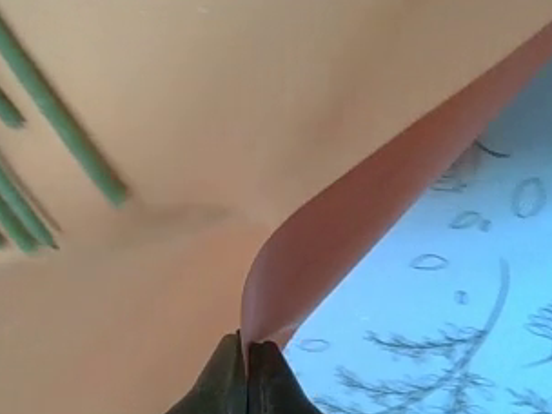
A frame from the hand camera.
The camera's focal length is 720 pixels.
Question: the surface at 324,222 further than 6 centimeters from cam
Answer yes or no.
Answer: Yes.

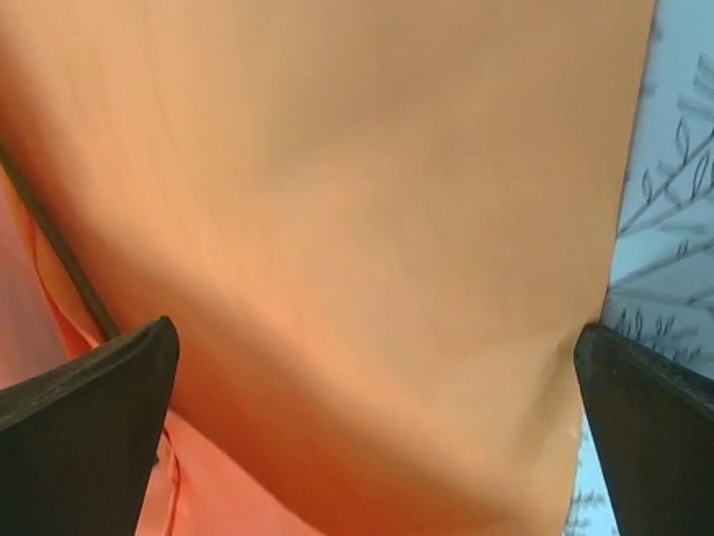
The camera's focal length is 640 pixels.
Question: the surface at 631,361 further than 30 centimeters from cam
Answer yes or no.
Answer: No.

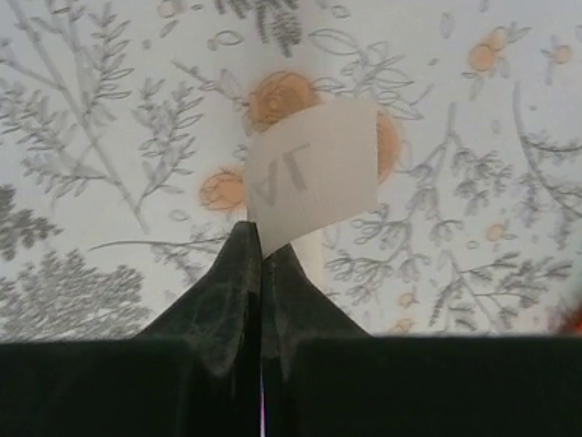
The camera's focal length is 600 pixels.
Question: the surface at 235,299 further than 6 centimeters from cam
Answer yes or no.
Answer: Yes.

